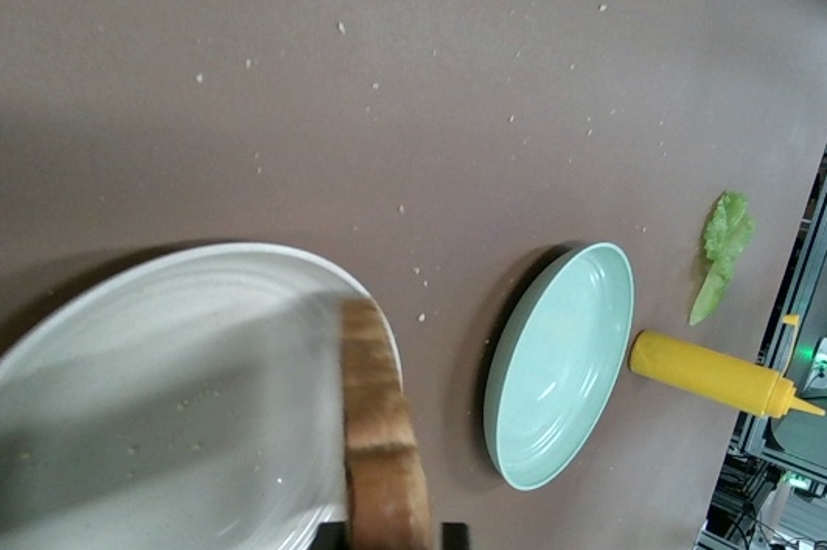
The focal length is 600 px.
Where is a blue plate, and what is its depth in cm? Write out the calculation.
Position in the image: (561, 345)
Opposite edges: (504, 477), (611, 244)
Apparent size = sqrt((611 - 504)^2 + (477 - 244)^2) = 256 px
True size ≈ 19.5 cm
Distance from the camera = focal length * true size / apparent size = 600 * 19.5 / 256 = 45.7 cm
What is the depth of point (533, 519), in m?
0.585
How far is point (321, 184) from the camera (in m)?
0.265
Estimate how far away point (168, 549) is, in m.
0.253
